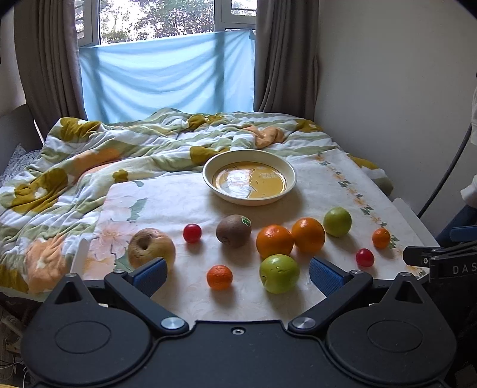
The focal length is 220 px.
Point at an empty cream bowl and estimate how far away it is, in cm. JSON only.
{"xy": [249, 177], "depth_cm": 48.9}
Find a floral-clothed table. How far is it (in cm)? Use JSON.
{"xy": [179, 203], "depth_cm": 42.8}
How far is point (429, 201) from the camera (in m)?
0.544
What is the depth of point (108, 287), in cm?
8.1
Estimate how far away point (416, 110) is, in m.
0.640
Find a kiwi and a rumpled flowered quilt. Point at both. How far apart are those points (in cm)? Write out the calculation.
Kiwi: pixel (233, 230), depth ≈ 32.9 cm
Rumpled flowered quilt: pixel (89, 161), depth ≈ 80.3 cm
Offset across the image ≈ 68.8 cm
Depth offset = 80.3 - 32.9 = 47.4 cm
Distance = √(offset across the image² + depth offset²) = √(68.8² + 47.4²) = 83.5 cm
